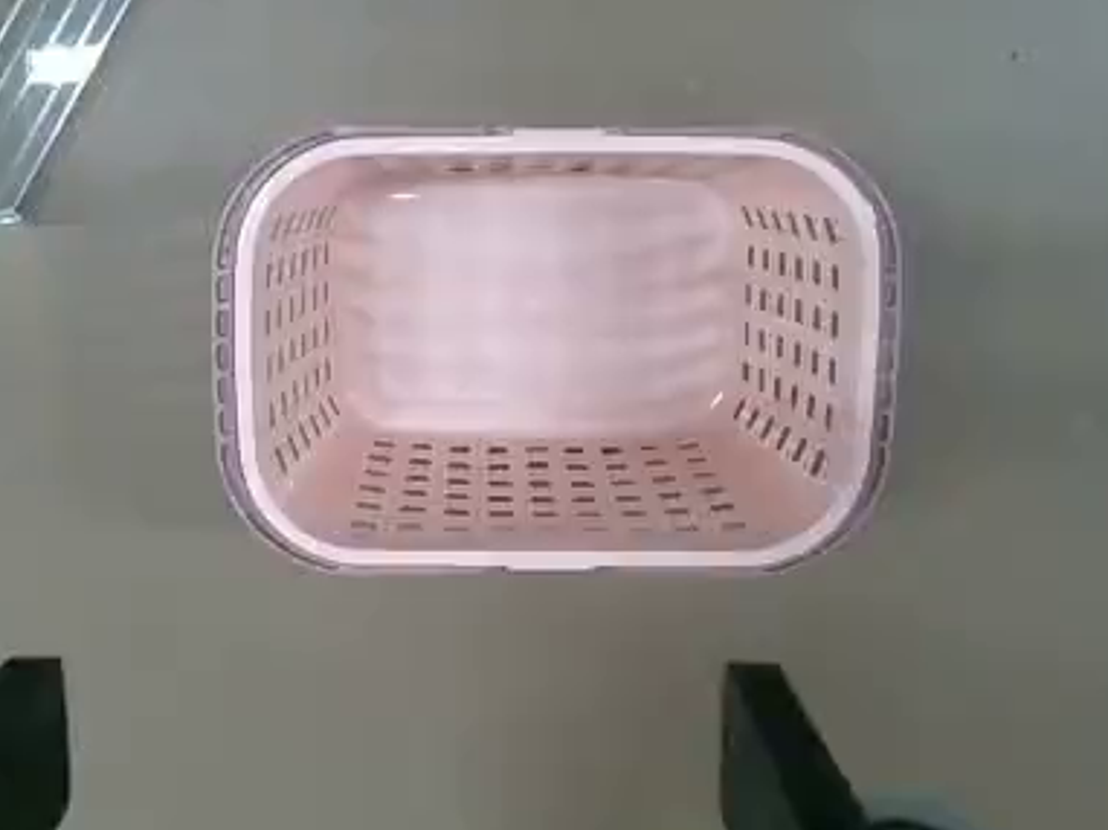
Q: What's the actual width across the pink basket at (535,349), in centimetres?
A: 19.7 cm
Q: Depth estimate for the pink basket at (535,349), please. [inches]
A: 26.3 in
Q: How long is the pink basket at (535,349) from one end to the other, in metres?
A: 0.297 m
